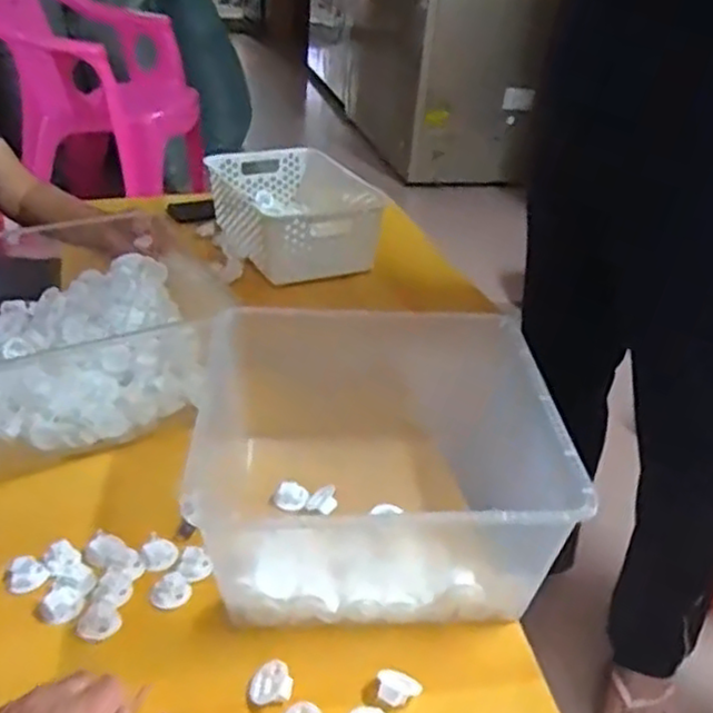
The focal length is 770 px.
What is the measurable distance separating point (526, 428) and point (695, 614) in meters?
0.643

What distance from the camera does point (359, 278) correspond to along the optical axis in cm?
118.1

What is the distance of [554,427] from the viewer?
0.630m

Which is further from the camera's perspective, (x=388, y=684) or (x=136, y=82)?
(x=136, y=82)

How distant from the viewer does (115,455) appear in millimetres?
780

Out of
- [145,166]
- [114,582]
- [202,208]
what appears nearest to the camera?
[114,582]

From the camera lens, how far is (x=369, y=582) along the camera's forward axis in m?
0.632

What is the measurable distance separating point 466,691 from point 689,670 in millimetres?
922

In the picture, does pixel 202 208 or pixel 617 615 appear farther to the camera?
pixel 202 208

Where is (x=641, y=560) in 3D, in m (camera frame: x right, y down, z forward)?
(0.413, 0.295, 1.113)

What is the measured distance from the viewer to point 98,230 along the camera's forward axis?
1.163 metres

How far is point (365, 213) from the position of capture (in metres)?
1.139

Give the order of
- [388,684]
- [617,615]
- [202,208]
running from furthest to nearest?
[202,208], [617,615], [388,684]

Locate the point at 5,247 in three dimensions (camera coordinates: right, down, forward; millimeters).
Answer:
(-550, -171, 1219)

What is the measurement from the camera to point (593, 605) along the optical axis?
4.062 feet

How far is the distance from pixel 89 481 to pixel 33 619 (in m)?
0.167

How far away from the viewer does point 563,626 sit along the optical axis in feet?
4.146

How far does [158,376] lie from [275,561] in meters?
0.328

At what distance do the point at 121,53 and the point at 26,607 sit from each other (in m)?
2.308

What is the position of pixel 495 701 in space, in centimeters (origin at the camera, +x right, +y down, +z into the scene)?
(10.3, 25.5, 57.0)

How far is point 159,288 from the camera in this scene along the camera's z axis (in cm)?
92.9

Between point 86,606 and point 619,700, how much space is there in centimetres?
82.2

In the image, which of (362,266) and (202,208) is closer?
(362,266)
